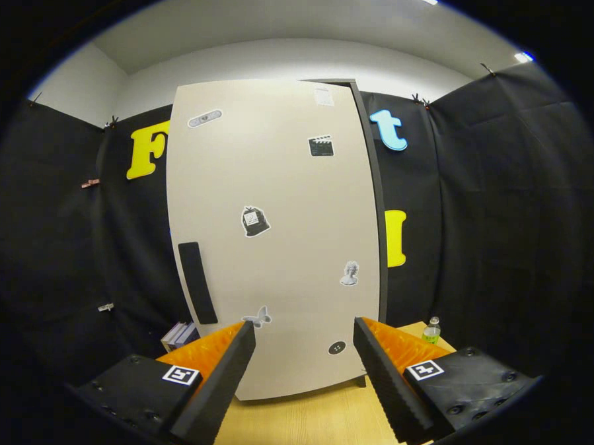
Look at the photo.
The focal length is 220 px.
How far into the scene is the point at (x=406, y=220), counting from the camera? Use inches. 32.6in
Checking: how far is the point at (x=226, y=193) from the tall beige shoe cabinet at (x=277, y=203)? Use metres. 0.074m
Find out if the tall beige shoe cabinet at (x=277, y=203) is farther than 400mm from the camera no
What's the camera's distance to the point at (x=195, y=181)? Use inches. 10.8in
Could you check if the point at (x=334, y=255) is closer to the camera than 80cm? yes
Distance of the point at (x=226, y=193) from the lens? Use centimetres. 28.9cm
